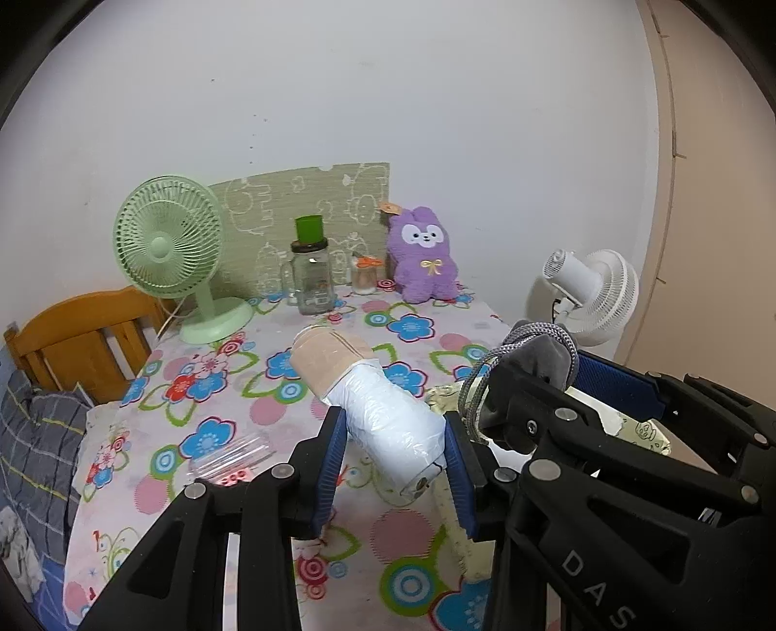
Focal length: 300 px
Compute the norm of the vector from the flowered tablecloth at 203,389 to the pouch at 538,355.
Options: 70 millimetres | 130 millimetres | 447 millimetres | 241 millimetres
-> 447 millimetres
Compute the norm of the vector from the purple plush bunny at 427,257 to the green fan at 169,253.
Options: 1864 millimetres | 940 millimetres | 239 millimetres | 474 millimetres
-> 474 millimetres
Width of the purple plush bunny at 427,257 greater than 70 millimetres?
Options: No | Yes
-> Yes
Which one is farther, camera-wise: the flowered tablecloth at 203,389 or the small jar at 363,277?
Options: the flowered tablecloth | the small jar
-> the small jar
